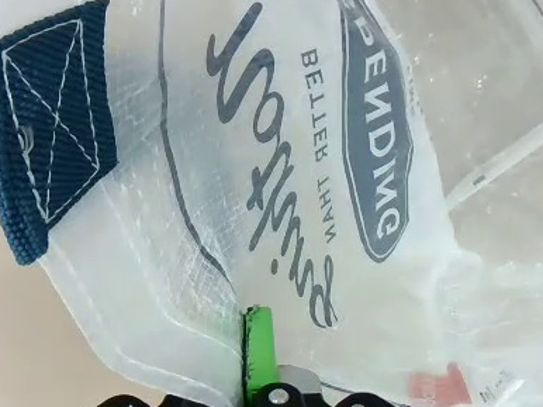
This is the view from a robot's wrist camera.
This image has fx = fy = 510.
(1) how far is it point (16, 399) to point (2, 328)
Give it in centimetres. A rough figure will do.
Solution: 7 cm.
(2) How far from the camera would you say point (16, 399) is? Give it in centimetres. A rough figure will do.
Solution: 37 cm.
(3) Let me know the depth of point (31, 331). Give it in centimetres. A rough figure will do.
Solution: 36 cm.
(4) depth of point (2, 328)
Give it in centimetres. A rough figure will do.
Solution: 35 cm.
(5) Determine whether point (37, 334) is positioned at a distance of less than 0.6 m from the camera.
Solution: Yes.
